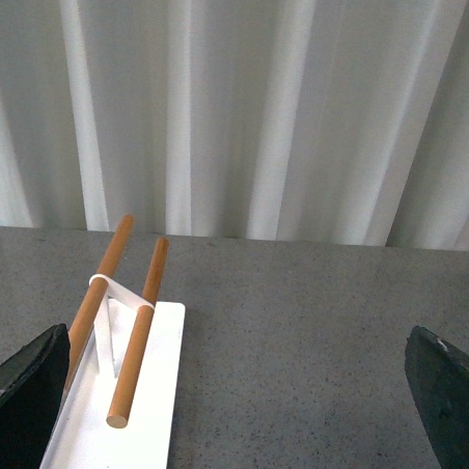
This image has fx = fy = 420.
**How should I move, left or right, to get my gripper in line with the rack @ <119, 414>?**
left

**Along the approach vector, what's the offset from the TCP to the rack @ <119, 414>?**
approx. 4.3 in

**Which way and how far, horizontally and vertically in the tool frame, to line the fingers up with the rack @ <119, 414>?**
2.4 in to the left / 6.4 in down

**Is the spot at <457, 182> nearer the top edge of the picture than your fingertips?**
yes

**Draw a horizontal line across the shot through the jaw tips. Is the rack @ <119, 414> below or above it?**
below

